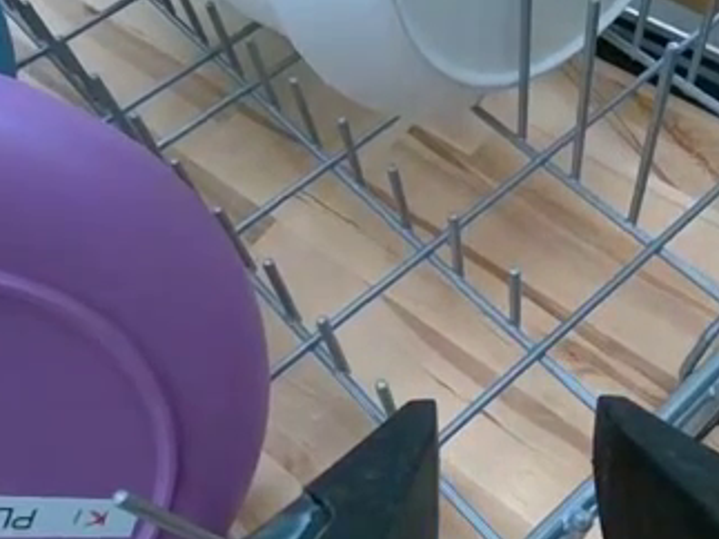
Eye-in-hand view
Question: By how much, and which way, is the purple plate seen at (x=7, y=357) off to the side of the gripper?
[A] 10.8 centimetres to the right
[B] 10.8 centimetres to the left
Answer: [B]

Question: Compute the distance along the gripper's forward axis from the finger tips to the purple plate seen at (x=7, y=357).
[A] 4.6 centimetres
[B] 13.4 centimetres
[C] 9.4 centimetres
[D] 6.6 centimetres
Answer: [A]

